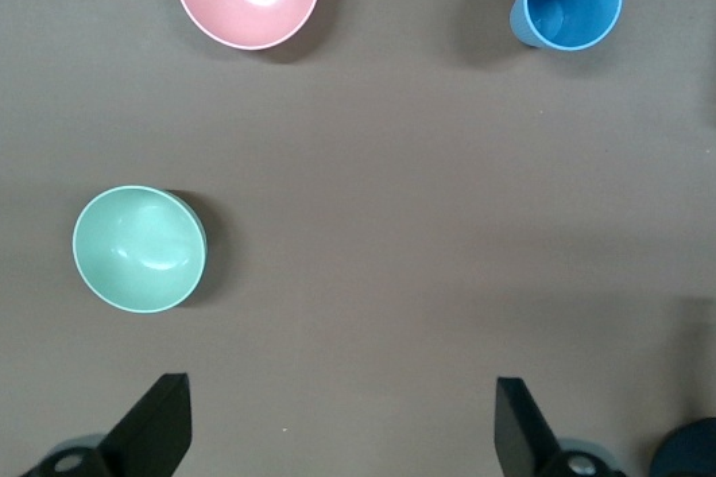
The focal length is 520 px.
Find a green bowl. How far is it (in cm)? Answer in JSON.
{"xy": [140, 249], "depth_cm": 58.2}
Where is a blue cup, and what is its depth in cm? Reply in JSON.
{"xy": [565, 8], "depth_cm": 52.8}
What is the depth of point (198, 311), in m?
0.603
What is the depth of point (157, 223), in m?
0.577
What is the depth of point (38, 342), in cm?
60.9
